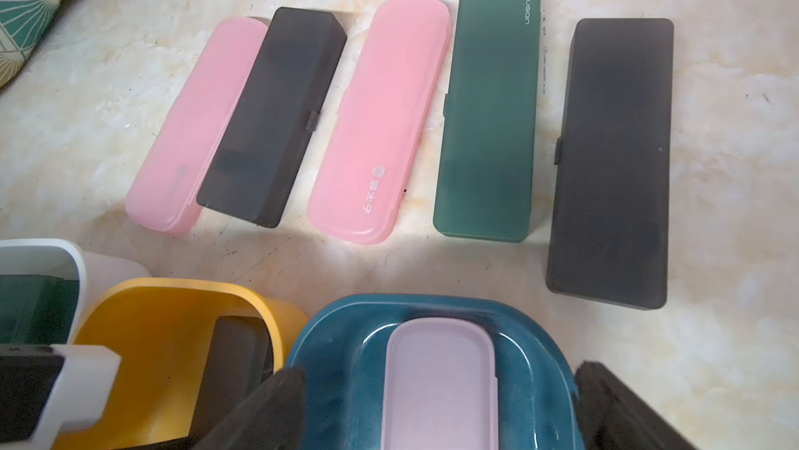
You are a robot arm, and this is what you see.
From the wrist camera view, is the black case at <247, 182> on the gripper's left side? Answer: Yes
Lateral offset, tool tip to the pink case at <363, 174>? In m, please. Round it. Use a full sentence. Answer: The sideways correction needed to align the end effector with the pink case at <363, 174> is 0.07 metres to the left.
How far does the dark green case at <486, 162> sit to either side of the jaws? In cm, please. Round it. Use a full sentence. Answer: Centering the tool tip on the dark green case at <486, 162> calls for a sideways translation of 3 centimetres to the right.
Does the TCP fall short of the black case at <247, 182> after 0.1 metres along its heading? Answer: Yes
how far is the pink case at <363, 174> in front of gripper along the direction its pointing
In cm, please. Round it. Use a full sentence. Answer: The forward offset of the pink case at <363, 174> from the gripper's fingertips along the approach axis is 20 centimetres.
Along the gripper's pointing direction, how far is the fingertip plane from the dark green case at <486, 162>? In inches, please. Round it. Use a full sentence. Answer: Depth-wise, along the approach, the dark green case at <486, 162> lies in front of the fingers by 7 inches.
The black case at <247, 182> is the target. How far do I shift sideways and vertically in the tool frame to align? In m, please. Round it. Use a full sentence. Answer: To center the black case at <247, 182> on the tool axis, the gripper moves 0.17 metres to the left and 0.02 metres down.
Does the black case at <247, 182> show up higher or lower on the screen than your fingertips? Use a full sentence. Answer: The black case at <247, 182> is higher in the shot.
